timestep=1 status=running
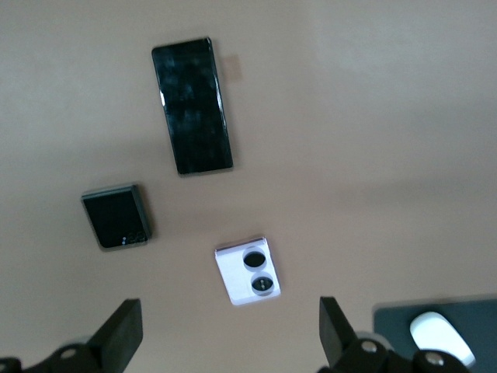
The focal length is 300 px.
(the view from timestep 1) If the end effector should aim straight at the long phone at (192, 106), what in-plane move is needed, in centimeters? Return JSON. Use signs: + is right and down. {"right_cm": -6, "down_cm": -15}
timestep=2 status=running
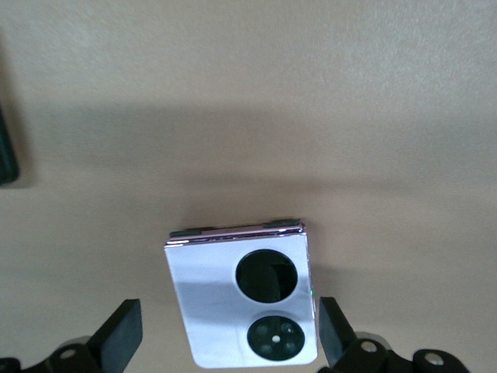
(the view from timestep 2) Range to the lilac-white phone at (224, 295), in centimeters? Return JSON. {"estimate_cm": 16}
